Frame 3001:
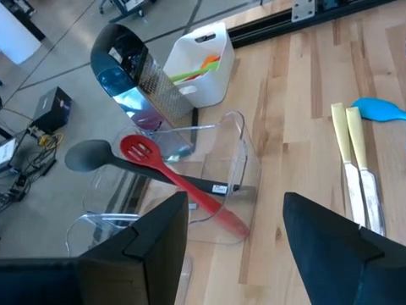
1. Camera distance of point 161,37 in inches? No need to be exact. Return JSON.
{"value_in": 124}
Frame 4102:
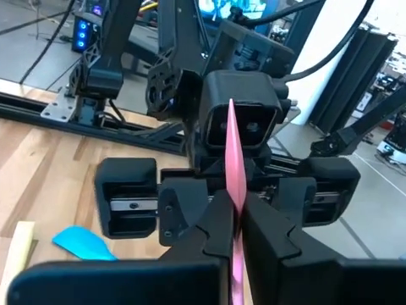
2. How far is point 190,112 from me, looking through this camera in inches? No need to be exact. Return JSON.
{"value_in": 11}
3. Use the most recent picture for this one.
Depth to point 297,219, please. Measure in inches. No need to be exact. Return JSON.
{"value_in": 7}
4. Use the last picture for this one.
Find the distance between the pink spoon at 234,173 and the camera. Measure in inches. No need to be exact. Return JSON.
{"value_in": 4}
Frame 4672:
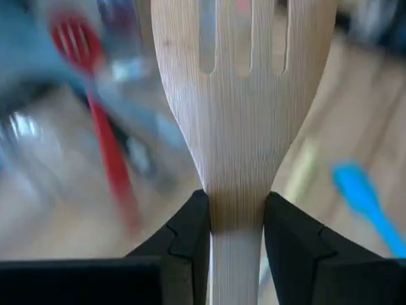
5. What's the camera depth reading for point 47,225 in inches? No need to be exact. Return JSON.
{"value_in": 11}
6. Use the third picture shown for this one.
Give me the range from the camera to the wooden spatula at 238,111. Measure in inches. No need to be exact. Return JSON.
{"value_in": 3}
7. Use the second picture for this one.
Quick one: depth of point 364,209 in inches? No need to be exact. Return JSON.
{"value_in": 109}
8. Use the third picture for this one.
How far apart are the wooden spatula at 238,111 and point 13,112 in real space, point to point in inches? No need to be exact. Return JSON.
{"value_in": 15}
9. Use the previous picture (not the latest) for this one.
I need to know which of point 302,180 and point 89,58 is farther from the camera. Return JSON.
{"value": "point 89,58"}
